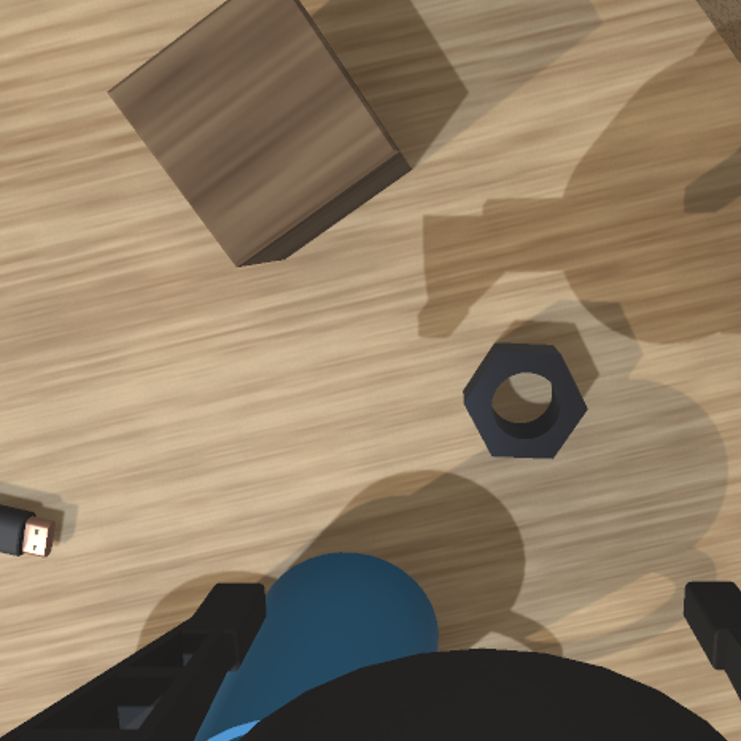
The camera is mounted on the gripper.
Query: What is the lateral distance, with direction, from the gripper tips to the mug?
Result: Approximately 0.048m left.
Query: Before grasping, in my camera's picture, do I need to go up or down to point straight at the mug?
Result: Direction: down.
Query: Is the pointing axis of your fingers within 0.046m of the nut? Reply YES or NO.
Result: YES
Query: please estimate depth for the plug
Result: Around 0.252m.
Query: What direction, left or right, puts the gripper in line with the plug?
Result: Should be left.
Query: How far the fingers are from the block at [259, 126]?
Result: Roughly 0.135m.
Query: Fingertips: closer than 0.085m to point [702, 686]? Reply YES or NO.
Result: NO
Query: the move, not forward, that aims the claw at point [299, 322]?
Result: Roughly 0.064m left and 0.048m up.
